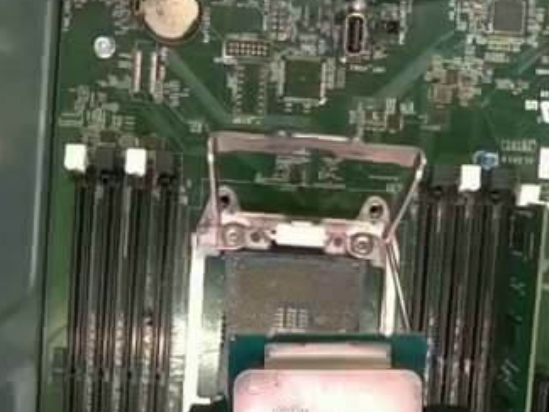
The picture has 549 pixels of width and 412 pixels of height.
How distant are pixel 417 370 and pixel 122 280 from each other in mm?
132

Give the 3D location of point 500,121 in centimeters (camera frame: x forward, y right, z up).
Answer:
(24.7, 8.5, 3.2)

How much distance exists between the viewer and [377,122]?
0.247 meters

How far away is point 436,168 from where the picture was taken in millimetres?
230

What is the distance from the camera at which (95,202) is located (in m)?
0.246

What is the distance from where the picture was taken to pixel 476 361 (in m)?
0.252

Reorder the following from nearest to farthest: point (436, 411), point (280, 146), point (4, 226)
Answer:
point (436, 411) → point (4, 226) → point (280, 146)

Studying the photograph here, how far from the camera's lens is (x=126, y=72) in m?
0.245

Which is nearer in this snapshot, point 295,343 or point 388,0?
point 295,343

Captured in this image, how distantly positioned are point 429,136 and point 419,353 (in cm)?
11.3

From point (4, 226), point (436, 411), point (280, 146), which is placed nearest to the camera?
point (436, 411)

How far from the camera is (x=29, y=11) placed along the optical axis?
21.9cm

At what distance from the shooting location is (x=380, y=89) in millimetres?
246

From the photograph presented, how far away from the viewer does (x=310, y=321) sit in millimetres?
250

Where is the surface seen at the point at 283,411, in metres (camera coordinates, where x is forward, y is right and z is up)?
(0.147, 0.002, -0.044)

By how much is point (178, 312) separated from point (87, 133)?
7.4cm

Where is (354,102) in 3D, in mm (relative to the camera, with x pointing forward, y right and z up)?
(246, 30, 38)

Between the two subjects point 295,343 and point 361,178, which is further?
point 361,178

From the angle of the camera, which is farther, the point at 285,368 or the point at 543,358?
the point at 543,358

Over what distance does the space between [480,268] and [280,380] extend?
0.416 ft

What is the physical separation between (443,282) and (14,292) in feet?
0.497

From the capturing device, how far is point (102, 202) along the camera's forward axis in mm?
245

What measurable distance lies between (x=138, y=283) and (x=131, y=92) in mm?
70
